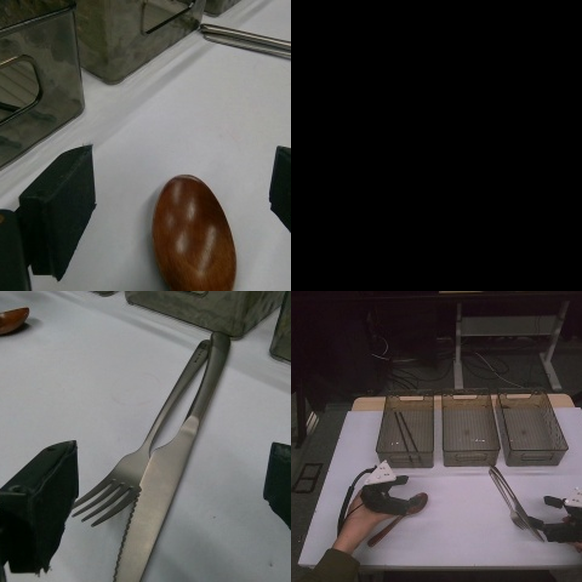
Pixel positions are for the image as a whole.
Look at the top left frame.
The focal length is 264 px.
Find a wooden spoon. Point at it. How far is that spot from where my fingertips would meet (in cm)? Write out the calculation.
Where the fingertips would meet: pixel (183, 160), depth ≈ 11.2 cm
Wooden spoon: pixel (194, 233), depth ≈ 13.7 cm
Forward = object depth - fingertip depth = 13.7 - 11.2 = 2.5 cm
Right of the fingertips ≈ 0.8 cm
Down from the fingertips ≈ 4.0 cm
Total distance = √(forward² + right² + down²) = √(2.5² + 0.8² + 4.0²) = 4.8 cm
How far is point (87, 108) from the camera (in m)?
0.203
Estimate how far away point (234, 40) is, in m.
0.280
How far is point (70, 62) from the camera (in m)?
0.161
